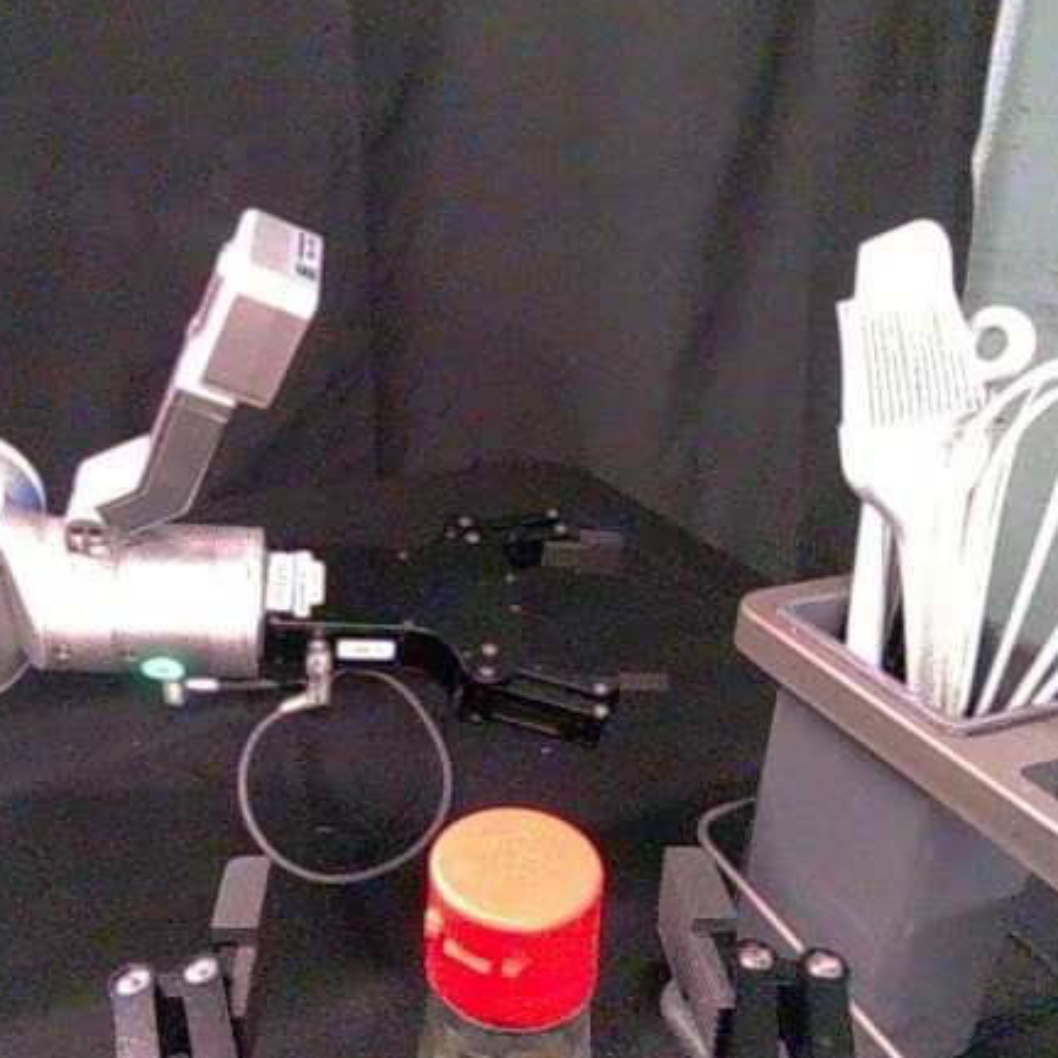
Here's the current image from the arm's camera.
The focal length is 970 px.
<question>How much jaw opening does the red cap require in m?</question>
<answer>0.027m</answer>
